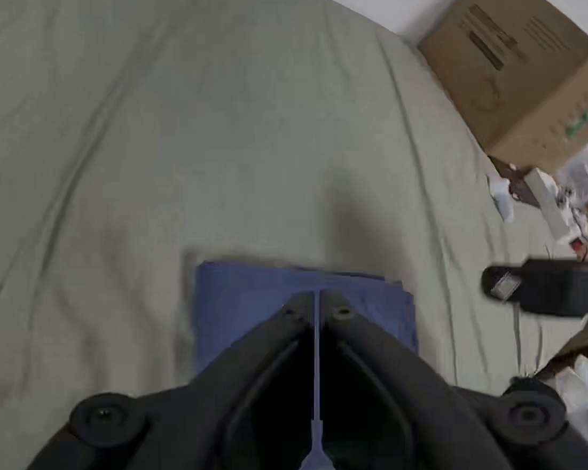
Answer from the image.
**Question:** Give me the depth of the spot at pixel column 135, row 385. In inches, please.
**Answer:** Roughly 7.9 inches from the viewpoint.

**Question:** Please tell me the depth of the spot at pixel column 388, row 383 as seen from the camera. In inches, please.
**Answer:** Roughly 2.6 inches.

**Question:** How far away from the viewer does the spot at pixel column 332, row 114 sit in inches?
**Answer:** 18.4 inches, roughly.

